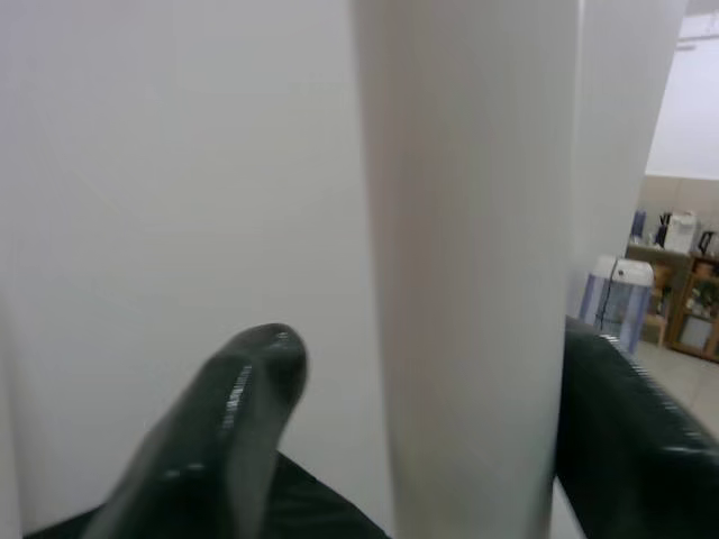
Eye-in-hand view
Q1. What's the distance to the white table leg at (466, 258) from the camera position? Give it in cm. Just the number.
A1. 6.1

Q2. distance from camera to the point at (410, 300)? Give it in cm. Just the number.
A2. 6.4

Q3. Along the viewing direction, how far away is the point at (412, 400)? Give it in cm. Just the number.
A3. 6.8

